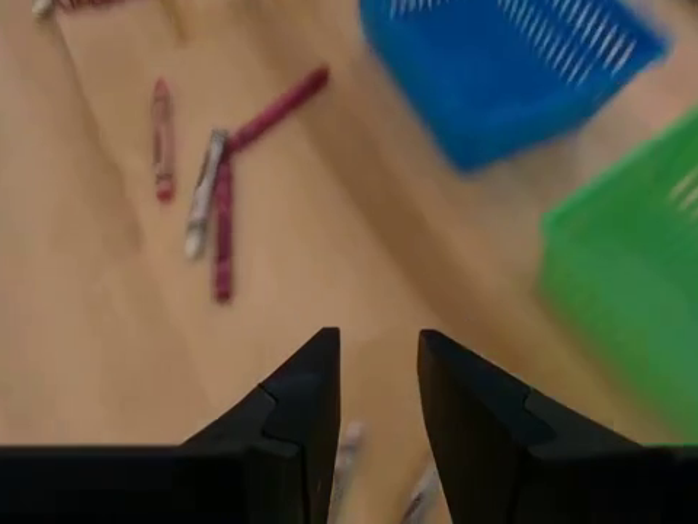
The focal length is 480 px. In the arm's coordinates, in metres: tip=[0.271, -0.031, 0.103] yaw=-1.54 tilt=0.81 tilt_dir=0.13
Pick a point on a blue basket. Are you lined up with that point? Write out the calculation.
Blue basket: at (506, 67)
Going straight down, the gripper lands at: (387, 417)
Error right in the picture: about 0.082 m
Error up in the picture: about 0.208 m
Picture right, in the arm's axes = (cos(yaw), sin(yaw)) = (cos(-1.54), sin(-1.54)) = (0.031, -1.000)
Picture up, in the arm's axes = (-sin(yaw), cos(yaw)) = (1.000, 0.031)
Move = error right * picture right + error up * picture up = 0.082 * (0.031, -1.000) + 0.208 * (1.000, 0.031) = (0.211, -0.076) m
Target = tip + move = (0.271, -0.031) + (0.211, -0.076) = (0.482, -0.107) m
Length of the move = sqrt(0.211^2 + (-0.076)^2) = 0.224 m
Lined up (within 0.02 m)? 0.224 >= 0.02, so no
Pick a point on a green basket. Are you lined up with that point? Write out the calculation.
Green basket: at (672, 270)
Going straight down, the gripper lands at: (387, 417)
Error right in the picture: about 0.143 m
Error up in the picture: about 0.068 m
Picture right, in the arm's axes = (cos(yaw), sin(yaw)) = (cos(-1.54), sin(-1.54)) = (0.031, -1.000)
Picture up, in the arm's axes = (-sin(yaw), cos(yaw)) = (1.000, 0.031)
Move = error right * picture right + error up * picture up = 0.143 * (0.031, -1.000) + 0.068 * (1.000, 0.031) = (0.072, -0.141) m
Target = tip + move = (0.271, -0.031) + (0.072, -0.141) = (0.343, -0.172) m
Length of the move = sqrt(0.072^2 + (-0.141)^2) = 0.158 m
Lined up (within 0.02 m)? 0.158 >= 0.02, so no
